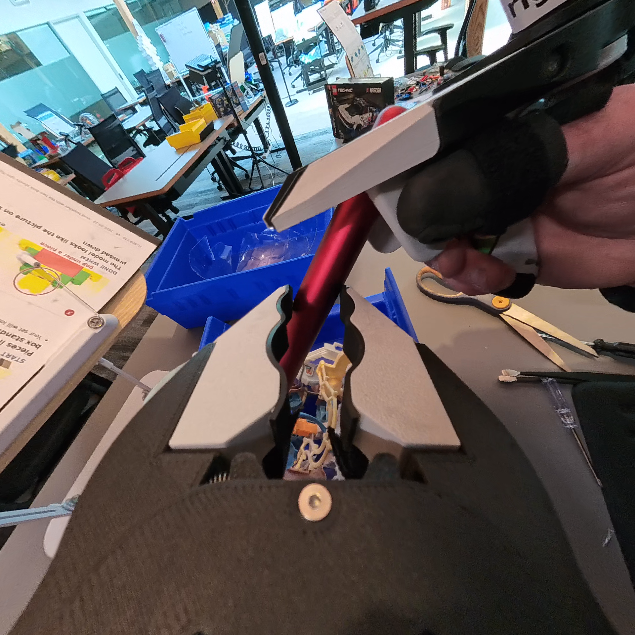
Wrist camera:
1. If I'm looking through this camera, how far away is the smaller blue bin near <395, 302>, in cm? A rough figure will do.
26 cm
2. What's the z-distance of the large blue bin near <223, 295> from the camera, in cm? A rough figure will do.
39 cm
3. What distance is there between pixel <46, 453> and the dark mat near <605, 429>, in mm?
1608 mm
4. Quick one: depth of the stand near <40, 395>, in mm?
205 mm
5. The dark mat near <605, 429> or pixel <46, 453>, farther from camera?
pixel <46, 453>
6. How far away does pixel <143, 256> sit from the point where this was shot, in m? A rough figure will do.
0.28 m
